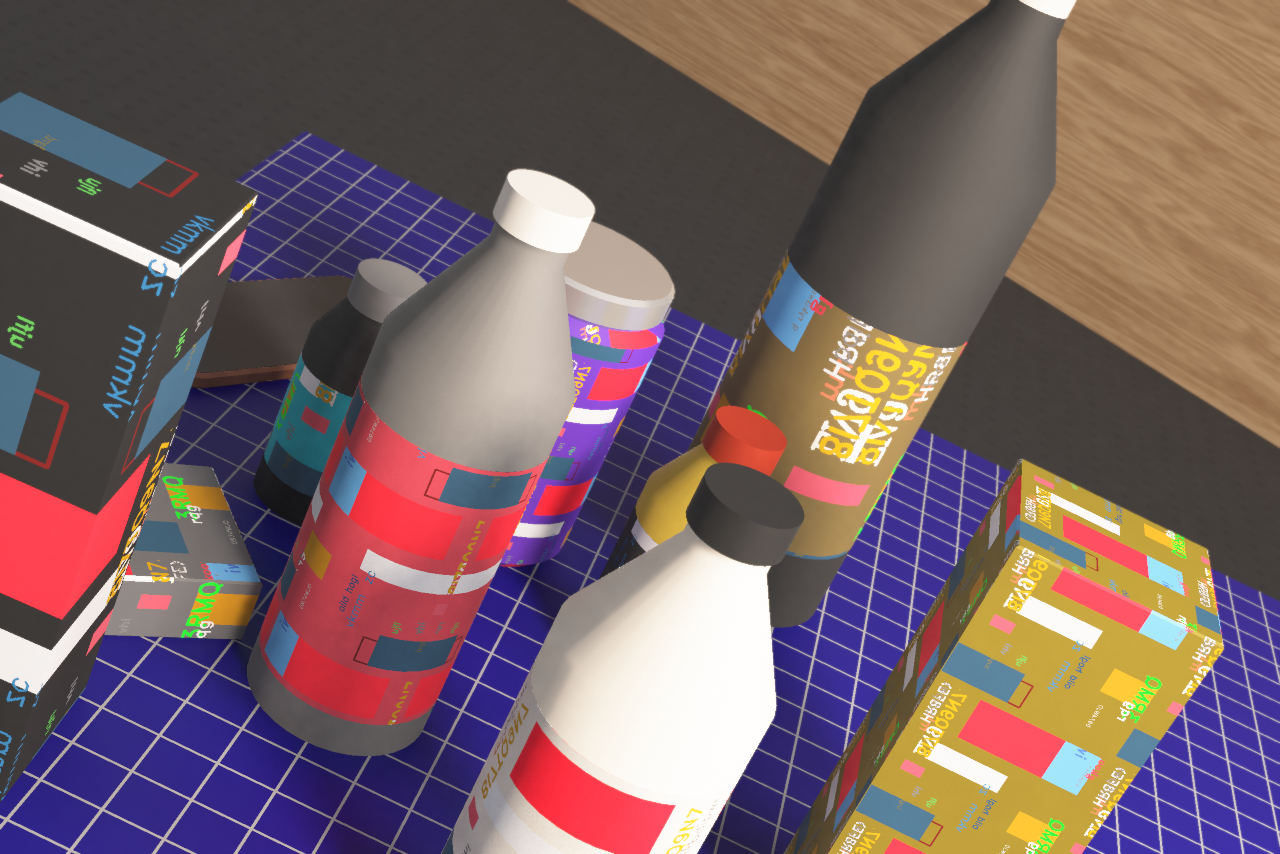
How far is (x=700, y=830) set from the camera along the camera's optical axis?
540mm

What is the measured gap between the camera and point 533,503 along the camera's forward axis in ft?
2.58

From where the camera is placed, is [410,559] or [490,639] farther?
[490,639]

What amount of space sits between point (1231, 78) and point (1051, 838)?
2829 millimetres

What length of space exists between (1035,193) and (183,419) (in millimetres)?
371

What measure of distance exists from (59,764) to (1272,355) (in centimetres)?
296.5

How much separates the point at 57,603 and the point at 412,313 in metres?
0.14

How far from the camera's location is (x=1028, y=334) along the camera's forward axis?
128.13 inches

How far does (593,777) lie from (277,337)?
0.42m

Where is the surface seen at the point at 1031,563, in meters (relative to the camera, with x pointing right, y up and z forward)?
(0.120, -0.042, 0.577)

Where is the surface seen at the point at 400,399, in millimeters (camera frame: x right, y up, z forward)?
(-77, 9, 605)

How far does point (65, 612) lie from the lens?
0.55 m

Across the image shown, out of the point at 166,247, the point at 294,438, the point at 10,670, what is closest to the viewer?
the point at 166,247

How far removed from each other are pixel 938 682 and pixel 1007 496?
69mm

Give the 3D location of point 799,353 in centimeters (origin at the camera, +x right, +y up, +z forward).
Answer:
(6.8, 3.1, 79.9)

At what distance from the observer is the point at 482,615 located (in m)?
0.77

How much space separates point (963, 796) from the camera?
2.016 feet

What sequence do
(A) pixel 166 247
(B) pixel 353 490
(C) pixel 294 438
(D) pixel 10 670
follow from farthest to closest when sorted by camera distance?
(C) pixel 294 438
(B) pixel 353 490
(D) pixel 10 670
(A) pixel 166 247

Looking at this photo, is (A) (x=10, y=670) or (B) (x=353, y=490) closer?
(A) (x=10, y=670)

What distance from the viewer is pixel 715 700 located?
0.51 m

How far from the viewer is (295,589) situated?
25.58 inches

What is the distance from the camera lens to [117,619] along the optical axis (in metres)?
0.66

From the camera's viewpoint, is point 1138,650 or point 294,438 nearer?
point 1138,650
